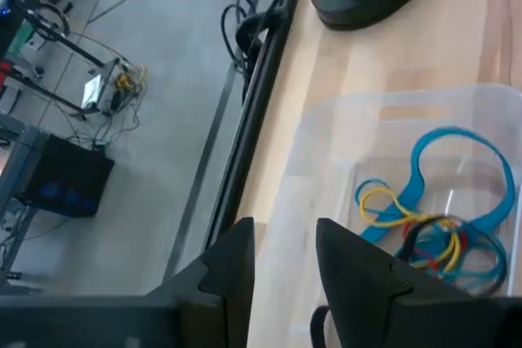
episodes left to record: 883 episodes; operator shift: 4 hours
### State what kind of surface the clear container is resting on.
a light wooden tabletop

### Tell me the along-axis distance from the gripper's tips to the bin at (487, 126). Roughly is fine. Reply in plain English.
The approach-axis offset between the TCP and the bin at (487, 126) is 14 cm.

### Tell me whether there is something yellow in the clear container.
Yes, there is a yellow looped band or cord in it.

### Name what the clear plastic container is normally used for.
storing small items

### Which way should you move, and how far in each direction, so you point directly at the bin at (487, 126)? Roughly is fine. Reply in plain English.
Aiming the tool tip at the bin at (487, 126) without moving forward requires 16 cm to the right and 1 cm up.

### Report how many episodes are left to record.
There are 883 episodes left to record.

